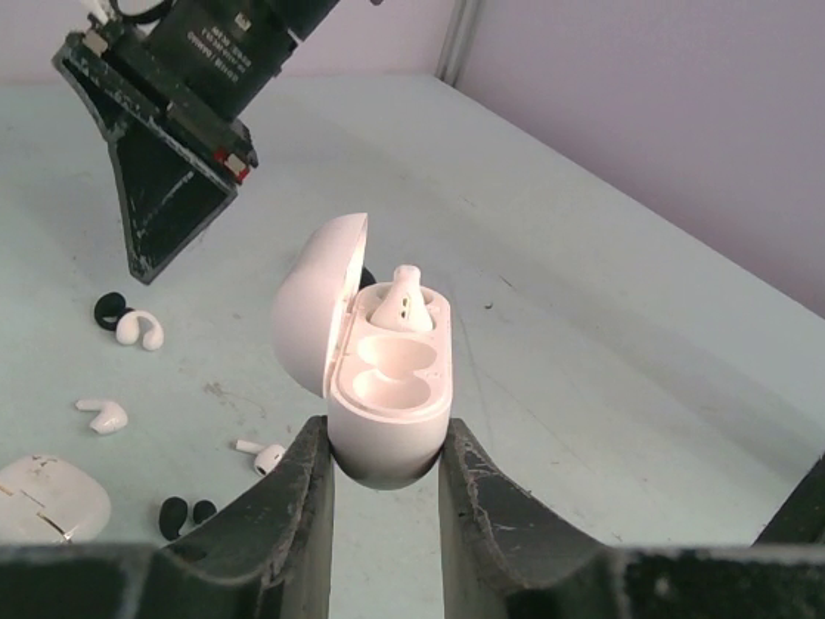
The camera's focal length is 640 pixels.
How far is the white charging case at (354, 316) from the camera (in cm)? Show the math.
Actual size: about 5.2 cm
Endpoints: (309, 238), (436, 457)
Size in pixels = sqrt((436 - 309)^2 + (457 - 238)^2) = 253 px
Depth = focal length * actual size / size in pixels = 640 * 5.2 / 253 = 13.2 cm
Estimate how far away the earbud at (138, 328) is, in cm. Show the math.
Actual size: about 2.7 cm
Endpoints: (117, 323), (163, 334)
Size in pixels = sqrt((163 - 117)^2 + (334 - 323)^2) = 47 px
Depth = focal length * actual size / size in pixels = 640 * 2.7 / 47 = 36.8 cm
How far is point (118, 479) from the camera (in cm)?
31.8
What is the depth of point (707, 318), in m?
0.604
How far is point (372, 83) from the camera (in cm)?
85.6
